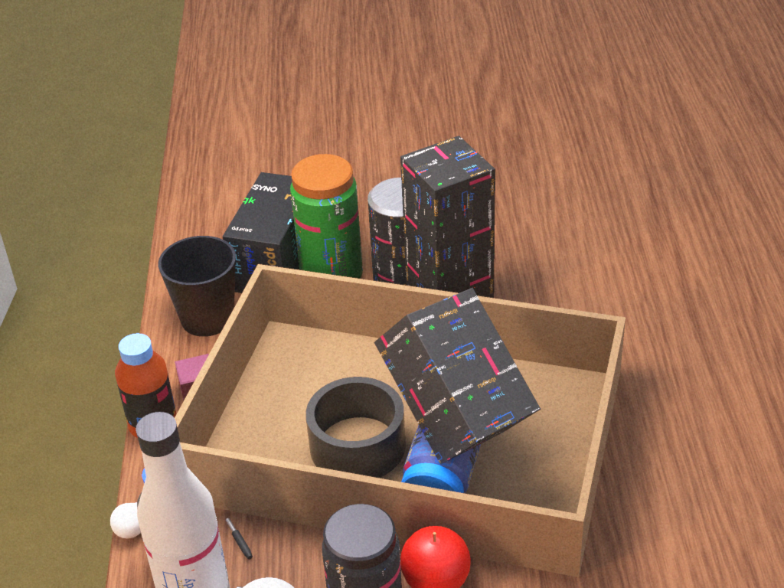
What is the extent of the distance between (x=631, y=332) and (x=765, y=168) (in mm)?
347

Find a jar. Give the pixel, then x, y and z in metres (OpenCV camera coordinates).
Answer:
[361, 549], at (-0.024, 0.205, 1.051)

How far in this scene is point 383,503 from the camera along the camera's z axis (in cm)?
114.2

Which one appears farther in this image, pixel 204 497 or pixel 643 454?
pixel 643 454

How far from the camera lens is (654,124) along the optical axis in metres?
1.658

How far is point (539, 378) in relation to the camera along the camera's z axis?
131.9 cm

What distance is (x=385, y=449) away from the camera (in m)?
1.209

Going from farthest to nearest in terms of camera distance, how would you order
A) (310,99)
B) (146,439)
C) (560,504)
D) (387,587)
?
(310,99)
(560,504)
(387,587)
(146,439)

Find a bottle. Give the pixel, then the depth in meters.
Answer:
(142, 380), 1.233 meters

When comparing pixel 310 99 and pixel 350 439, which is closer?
pixel 350 439

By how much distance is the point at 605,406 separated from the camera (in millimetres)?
1186

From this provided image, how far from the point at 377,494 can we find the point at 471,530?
0.086 meters

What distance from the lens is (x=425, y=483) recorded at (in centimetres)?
116.1

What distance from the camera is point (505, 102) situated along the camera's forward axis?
1710 mm

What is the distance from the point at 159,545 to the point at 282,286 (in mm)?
403

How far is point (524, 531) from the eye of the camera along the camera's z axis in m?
1.116

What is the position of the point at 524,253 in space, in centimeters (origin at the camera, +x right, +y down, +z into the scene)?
(14.9, -4.5, 147.4)

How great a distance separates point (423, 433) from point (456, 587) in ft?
0.495

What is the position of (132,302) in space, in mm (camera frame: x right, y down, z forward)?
(-520, 16, 2633)
